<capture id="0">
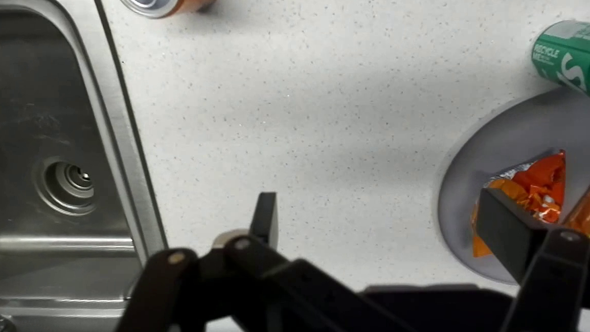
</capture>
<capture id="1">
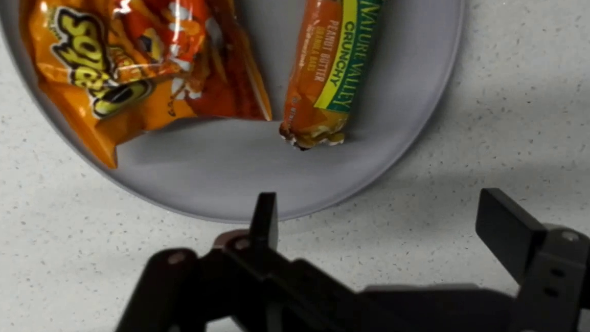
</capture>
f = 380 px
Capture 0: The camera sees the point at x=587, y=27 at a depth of 31.1 centimetres.
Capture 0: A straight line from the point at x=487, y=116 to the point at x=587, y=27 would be 11.3 centimetres long.
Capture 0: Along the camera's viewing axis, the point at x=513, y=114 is 39.1 centimetres out.
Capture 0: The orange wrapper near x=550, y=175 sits 40.1 centimetres from the camera.
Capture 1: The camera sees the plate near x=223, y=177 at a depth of 27.1 centimetres.
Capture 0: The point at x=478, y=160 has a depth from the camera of 41.3 centimetres.
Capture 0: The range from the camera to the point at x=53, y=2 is 39.0 centimetres.
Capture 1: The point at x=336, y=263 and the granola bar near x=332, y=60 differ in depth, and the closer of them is the granola bar near x=332, y=60.
